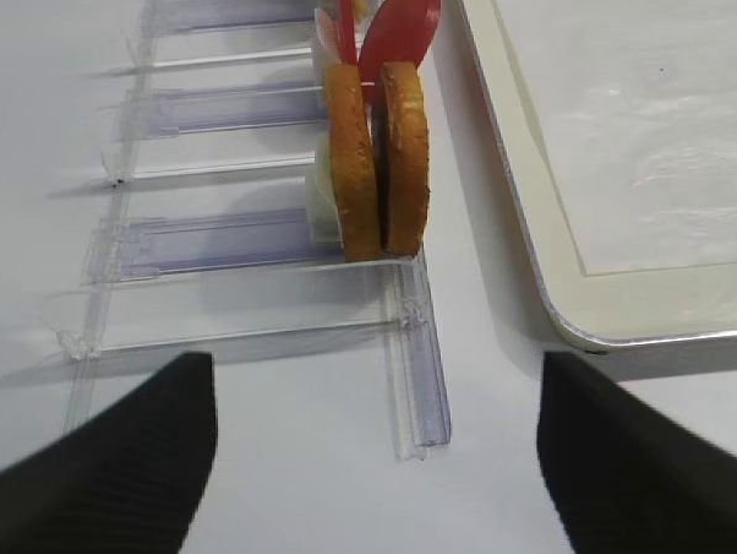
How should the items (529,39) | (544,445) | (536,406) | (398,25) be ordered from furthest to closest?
(529,39) > (398,25) > (536,406) > (544,445)

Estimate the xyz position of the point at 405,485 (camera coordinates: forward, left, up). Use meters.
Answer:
(0.273, -0.017, -0.093)

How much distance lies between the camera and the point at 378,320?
318mm

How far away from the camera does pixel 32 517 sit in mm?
64

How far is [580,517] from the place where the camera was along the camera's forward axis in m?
0.10

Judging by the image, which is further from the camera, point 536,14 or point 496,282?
point 536,14

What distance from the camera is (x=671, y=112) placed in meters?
0.38

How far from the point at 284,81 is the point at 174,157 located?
0.10 m

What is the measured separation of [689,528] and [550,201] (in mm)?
301

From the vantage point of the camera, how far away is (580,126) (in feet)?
1.25

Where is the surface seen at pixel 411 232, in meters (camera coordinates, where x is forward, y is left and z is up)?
(0.276, -0.020, 0.021)

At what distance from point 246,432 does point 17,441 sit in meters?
0.11

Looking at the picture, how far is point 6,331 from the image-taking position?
325 mm

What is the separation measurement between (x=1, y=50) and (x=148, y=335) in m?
0.29

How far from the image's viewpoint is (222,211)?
0.36m

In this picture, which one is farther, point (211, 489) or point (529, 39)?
point (529, 39)

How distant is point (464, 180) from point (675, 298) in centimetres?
13.4

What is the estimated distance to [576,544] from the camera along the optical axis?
4.11 inches

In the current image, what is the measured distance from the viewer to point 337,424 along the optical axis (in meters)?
0.29

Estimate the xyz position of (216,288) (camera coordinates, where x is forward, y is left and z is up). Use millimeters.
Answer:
(333, 84, -6)

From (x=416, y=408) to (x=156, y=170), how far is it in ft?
0.73

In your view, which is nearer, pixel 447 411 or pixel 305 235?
pixel 447 411

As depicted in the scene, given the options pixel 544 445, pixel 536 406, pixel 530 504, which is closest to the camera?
pixel 544 445
